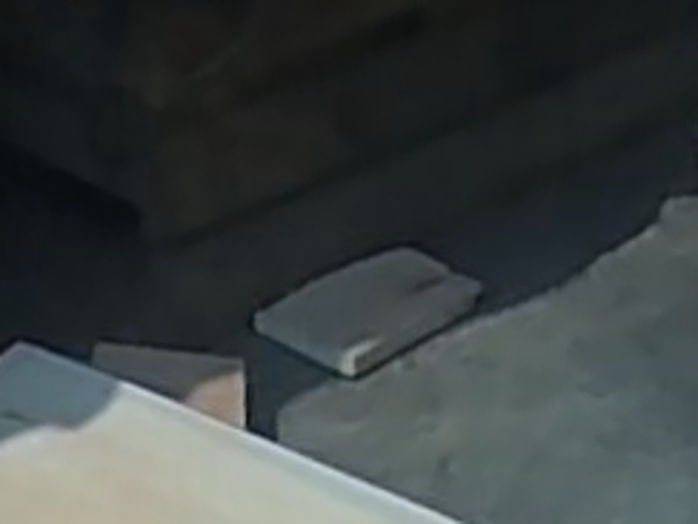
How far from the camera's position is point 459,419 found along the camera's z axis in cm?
113.9

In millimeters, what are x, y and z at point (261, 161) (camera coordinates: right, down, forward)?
(-59, -68, 1185)

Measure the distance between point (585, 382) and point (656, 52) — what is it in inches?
15.22

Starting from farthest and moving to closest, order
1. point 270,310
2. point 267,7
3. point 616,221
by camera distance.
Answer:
point 616,221 → point 270,310 → point 267,7

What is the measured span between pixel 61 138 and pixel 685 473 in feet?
1.628

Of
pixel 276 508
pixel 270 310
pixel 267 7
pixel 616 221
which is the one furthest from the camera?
pixel 616 221

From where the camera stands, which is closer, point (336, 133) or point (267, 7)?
point (267, 7)

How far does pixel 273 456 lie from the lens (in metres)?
0.977

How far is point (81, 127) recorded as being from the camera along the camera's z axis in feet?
3.973

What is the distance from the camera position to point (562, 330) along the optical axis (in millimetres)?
1246

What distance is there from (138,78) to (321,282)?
0.801 feet

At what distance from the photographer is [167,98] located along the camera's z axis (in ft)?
3.617

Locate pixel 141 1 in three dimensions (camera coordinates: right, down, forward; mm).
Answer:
(-123, -155, 1041)

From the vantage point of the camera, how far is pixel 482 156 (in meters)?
1.347

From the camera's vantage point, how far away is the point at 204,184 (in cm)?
115.4

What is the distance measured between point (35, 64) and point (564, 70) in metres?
0.428

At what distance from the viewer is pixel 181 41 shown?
107.7 cm

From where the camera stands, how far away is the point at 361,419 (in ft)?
3.763

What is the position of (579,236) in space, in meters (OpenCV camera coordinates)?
(0.180, -0.020, 1.356)

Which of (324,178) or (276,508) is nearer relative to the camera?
(276,508)

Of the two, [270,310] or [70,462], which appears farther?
[270,310]

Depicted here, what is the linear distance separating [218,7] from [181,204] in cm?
14.4

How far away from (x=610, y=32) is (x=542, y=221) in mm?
171
